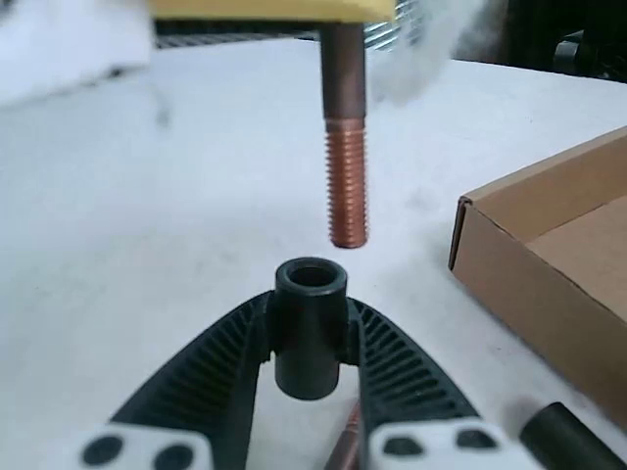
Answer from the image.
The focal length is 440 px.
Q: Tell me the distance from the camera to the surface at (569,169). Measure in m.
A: Depth: 0.208 meters.
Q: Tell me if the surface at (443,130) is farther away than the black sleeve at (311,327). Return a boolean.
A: True
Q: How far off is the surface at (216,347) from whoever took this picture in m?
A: 0.105 meters or so.
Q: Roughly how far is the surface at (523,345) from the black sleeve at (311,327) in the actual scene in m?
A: Somewhere around 0.107 meters.
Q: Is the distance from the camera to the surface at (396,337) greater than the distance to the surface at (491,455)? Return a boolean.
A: True
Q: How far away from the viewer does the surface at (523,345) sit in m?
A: Looks like 0.181 meters.
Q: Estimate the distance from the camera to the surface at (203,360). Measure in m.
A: Roughly 0.100 meters from the viewpoint.
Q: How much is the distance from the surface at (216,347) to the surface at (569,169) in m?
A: That's roughly 0.184 meters.
